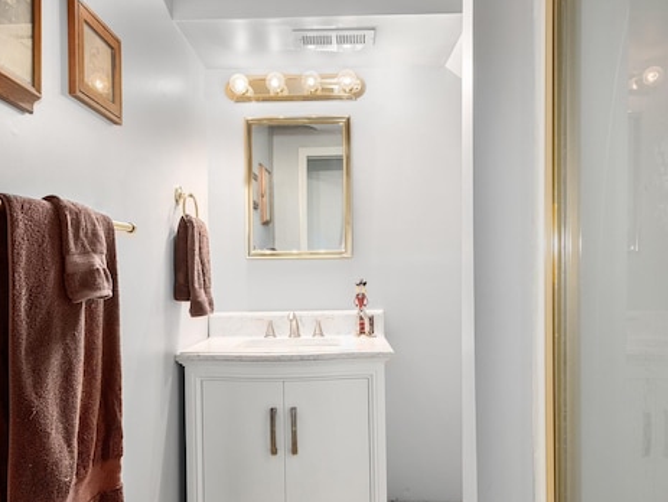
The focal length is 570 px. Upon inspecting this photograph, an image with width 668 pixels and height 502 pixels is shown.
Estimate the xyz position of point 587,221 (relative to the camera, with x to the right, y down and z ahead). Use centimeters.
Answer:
(50, -6, 116)

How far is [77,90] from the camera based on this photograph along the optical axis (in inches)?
51.7

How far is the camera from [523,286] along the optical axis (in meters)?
1.35

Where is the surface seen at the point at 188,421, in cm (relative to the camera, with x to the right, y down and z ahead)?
(-55, 64, 208)

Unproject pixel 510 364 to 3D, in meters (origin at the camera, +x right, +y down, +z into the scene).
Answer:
(0.41, 0.26, 1.34)

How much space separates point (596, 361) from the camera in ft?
3.65

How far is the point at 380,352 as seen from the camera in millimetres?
2091

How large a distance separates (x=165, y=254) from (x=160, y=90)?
585 millimetres

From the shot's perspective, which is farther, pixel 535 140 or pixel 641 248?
pixel 535 140

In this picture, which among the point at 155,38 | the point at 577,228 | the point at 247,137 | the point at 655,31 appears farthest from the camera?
the point at 247,137

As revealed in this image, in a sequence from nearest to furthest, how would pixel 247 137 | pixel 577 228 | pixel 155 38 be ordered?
pixel 577 228, pixel 155 38, pixel 247 137

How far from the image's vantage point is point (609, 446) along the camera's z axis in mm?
1057

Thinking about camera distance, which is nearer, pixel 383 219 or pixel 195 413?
pixel 195 413

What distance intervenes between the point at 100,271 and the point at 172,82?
1.32 metres

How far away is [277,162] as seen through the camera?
9.05ft

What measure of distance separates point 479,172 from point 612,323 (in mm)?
465

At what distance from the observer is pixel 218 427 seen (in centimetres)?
208

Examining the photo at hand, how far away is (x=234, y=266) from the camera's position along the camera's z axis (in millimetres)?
2751

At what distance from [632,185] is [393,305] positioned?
71.2 inches

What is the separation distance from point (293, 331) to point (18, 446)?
178 centimetres

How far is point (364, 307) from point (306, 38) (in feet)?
3.95

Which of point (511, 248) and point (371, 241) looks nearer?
point (511, 248)

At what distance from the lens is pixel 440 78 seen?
9.19ft
